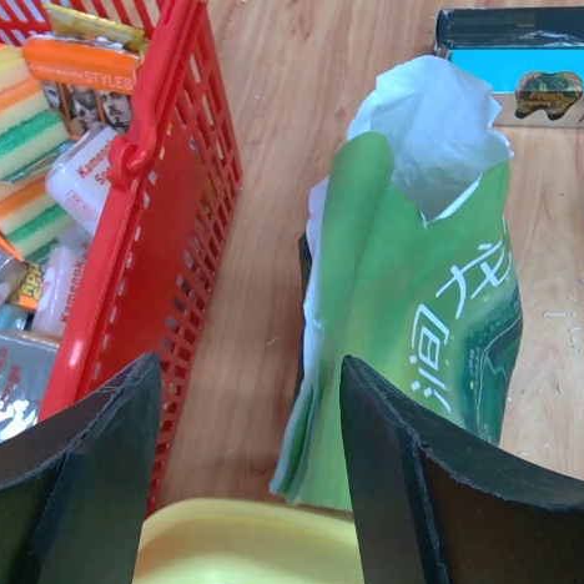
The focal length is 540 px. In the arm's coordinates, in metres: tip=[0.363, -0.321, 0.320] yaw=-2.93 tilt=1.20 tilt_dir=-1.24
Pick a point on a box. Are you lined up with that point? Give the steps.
Box: at (580, 87)
Spot straight below the gripper: (351, 433)
Offset right in the picture: about 0.190 m
Offset up in the picture: about 0.255 m
Picture right, in the arm's axes = (cos(yaw), sin(yaw)) = (cos(-2.93), sin(-2.93)) = (-0.978, -0.210)
Picture up, in the arm's axes = (-sin(yaw), cos(yaw)) = (0.210, -0.978)
Move = offset right * picture right + offset up * picture up = 0.190 * (-0.978, -0.210) + 0.255 * (0.210, -0.978) = (-0.132, -0.289) m
Goal = tip + move = (0.363, -0.321) + (-0.132, -0.289) = (0.231, -0.610) m
Distance to move = sqrt((-0.132)^2 + (-0.289)^2) = 0.318 m
Lined up (within 0.02 m)? 0.318 >= 0.02, so no
